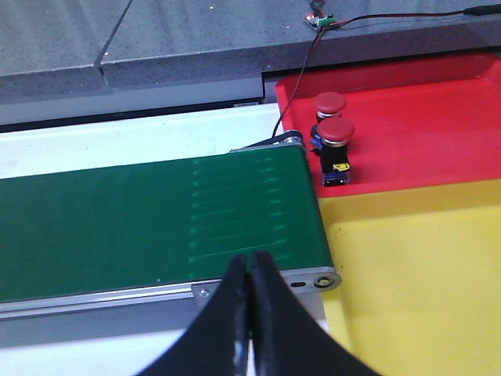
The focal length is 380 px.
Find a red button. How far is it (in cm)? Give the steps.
Location: (337, 129)
Endpoints: (317, 129), (354, 129)
Size in pixels = 354 - 317 = 37 px
Physical size ≈ 3.7 cm
Distance = focal length × physical size / size in pixels = 380 × 3.7 / 37 = 38.0 cm
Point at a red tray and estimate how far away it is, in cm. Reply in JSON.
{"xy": [425, 115], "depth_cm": 52.5}
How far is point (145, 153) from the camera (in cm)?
53.3
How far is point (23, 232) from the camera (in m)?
0.351
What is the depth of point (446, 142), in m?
0.481
